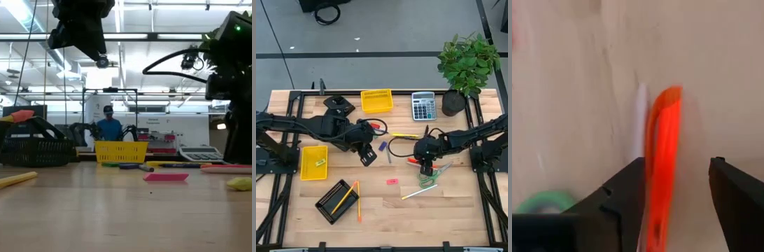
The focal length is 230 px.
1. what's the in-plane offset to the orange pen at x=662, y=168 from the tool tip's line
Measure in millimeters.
9 mm to the left, 7 mm down
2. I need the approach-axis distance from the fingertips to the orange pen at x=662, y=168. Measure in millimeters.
10 mm
